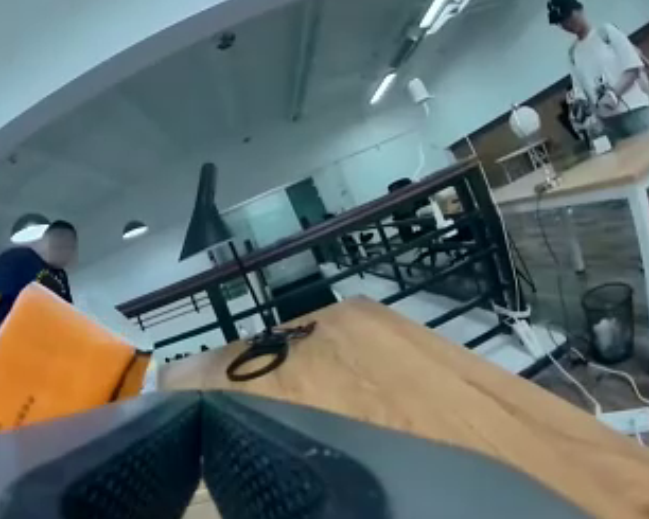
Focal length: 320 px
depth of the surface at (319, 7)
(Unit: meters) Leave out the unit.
3.23

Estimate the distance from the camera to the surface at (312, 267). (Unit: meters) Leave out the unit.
7.34

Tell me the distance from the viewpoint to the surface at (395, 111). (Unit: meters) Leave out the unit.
6.50

